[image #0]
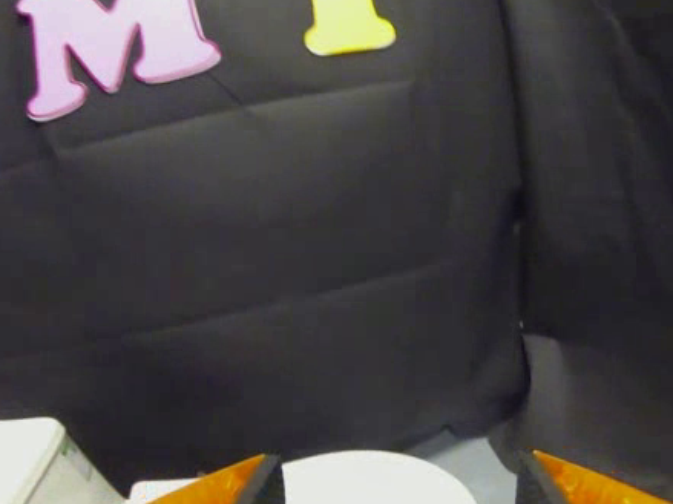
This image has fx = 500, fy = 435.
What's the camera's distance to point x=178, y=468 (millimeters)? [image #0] 929 mm.
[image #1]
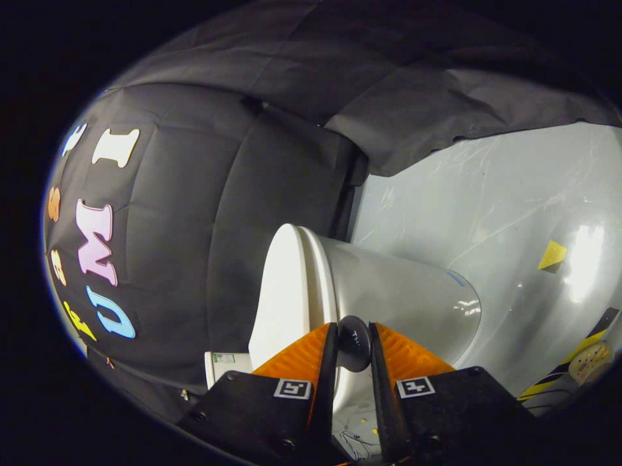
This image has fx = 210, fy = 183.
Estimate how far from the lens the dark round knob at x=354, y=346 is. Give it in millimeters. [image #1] 120 mm.
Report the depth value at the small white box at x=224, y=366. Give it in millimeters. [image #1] 417 mm.
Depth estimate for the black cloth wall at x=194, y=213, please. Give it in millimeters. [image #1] 652 mm.
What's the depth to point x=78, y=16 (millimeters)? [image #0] 733 mm.
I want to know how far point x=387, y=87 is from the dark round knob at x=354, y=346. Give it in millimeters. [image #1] 697 mm.
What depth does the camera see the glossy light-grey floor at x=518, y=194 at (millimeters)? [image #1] 260 mm.
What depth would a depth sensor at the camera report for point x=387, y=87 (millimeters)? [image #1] 455 mm.
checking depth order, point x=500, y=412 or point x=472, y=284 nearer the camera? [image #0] Point x=472, y=284.
